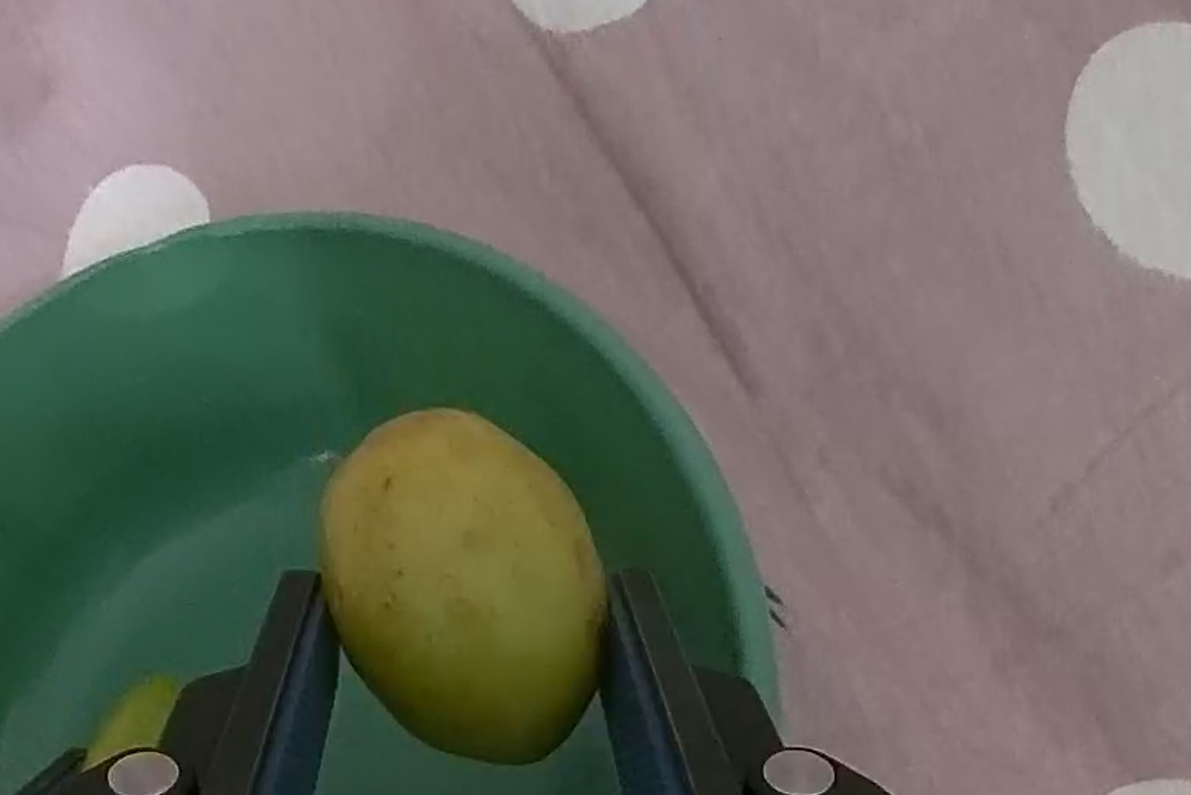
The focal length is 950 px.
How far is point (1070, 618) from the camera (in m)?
0.185
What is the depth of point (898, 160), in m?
0.238
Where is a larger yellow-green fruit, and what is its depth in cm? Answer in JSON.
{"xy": [458, 563], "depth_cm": 10.4}
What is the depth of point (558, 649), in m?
0.104
